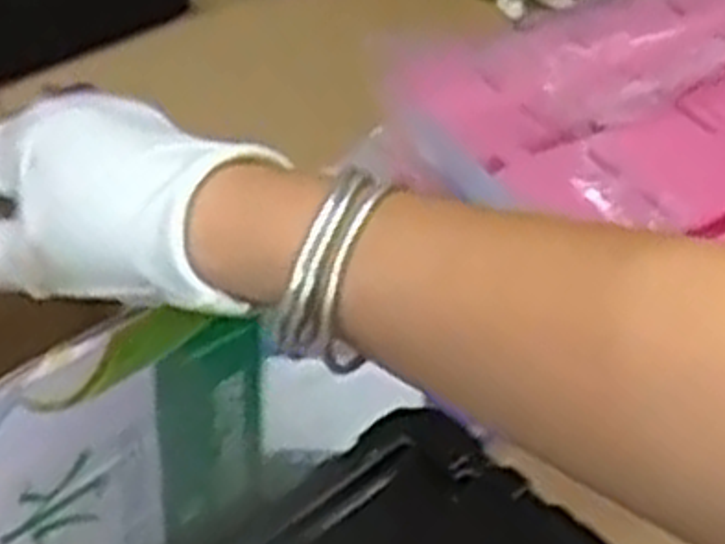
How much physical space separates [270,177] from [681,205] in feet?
1.254

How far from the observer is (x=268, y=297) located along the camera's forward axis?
428 mm

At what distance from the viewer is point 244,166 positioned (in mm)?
447

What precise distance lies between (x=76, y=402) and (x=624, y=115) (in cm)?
42.8

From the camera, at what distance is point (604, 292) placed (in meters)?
0.388

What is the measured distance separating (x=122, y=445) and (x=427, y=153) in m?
0.283

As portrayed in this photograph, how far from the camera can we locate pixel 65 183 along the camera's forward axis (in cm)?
44.8

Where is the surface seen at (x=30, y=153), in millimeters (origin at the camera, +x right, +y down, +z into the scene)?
(-111, -40, 458)

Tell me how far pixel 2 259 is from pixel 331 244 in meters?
0.129

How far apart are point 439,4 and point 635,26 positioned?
16.6 cm

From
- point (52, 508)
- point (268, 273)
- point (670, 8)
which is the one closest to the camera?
point (268, 273)

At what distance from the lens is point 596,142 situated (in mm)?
810

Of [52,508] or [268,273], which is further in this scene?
[52,508]

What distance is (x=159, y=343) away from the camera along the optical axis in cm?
49.8

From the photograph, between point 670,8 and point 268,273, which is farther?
point 670,8

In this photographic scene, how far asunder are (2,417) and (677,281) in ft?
0.763

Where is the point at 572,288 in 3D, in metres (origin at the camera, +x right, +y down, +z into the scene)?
(0.060, 0.005, 0.393)

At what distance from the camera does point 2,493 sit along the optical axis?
1.620 ft

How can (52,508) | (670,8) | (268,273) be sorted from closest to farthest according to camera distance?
(268,273) → (52,508) → (670,8)

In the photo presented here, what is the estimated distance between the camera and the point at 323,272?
0.418 metres

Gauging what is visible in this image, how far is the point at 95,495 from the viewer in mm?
534

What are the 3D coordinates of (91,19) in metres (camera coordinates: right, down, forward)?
(-0.192, -0.179, 0.959)
